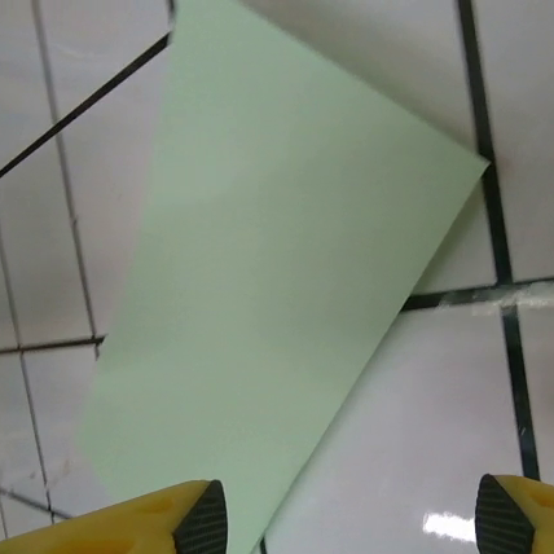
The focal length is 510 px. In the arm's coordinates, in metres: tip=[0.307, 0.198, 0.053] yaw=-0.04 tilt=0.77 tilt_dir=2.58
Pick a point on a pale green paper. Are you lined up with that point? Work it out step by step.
Pale green paper: at (307, 199)
Going straight down, the gripper lands at: (459, 441)
Gap right in the picture ≈ -0.044 m
Gap up in the picture ≈ 0.061 m
Picture right, in the arm's axes = (cos(yaw), sin(yaw)) = (cos(-0.04), sin(-0.04)) = (0.999, -0.040)
Picture up, in the arm's axes = (-sin(yaw), cos(yaw)) = (0.040, 0.999)
Move = gap right × picture right + gap up × picture up = -0.044 × (0.999, -0.040) + 0.061 × (0.040, 0.999) = (-0.042, 0.063) m
Goal = tip + move = (0.307, 0.198) + (-0.042, 0.063) = (0.265, 0.261) m
Length of the move = √((-0.042)² + 0.063²) = 0.076 m
Lined up (within 0.02 m)? 0.076 ≥ 0.02, so no
